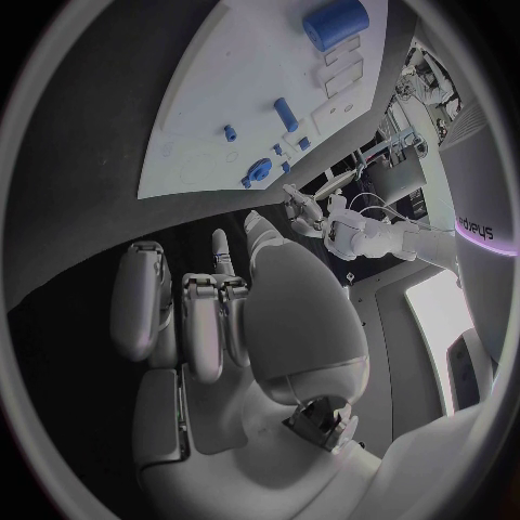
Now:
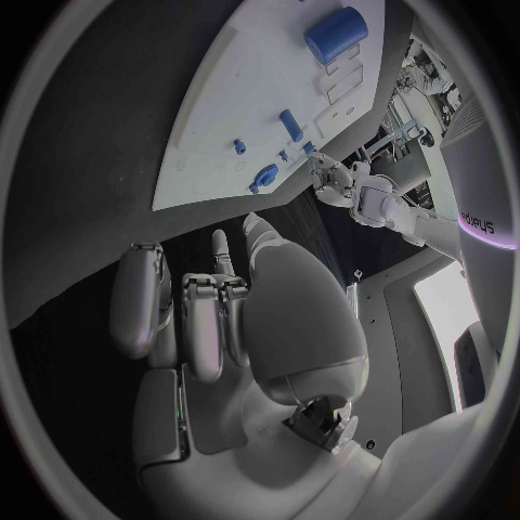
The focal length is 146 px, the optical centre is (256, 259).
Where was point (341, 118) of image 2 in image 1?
[339, 115]
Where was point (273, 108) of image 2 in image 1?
[267, 96]
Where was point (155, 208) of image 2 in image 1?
[140, 196]
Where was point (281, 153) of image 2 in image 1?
[275, 146]
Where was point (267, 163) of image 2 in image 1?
[260, 156]
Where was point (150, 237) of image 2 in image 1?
[136, 228]
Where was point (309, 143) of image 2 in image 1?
[305, 139]
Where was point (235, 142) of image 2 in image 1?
[225, 128]
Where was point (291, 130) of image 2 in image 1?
[286, 120]
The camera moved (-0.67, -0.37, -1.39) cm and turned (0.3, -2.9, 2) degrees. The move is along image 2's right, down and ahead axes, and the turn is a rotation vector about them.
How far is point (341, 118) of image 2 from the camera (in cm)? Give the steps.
Same point in image 1: (339, 115)
Lens distortion: too large to triangulate
Estimated depth ≈ 22.9 cm
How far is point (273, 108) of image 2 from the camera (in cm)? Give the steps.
Same point in image 1: (267, 96)
Lens distortion: too large to triangulate
Estimated depth ≈ 14.1 cm
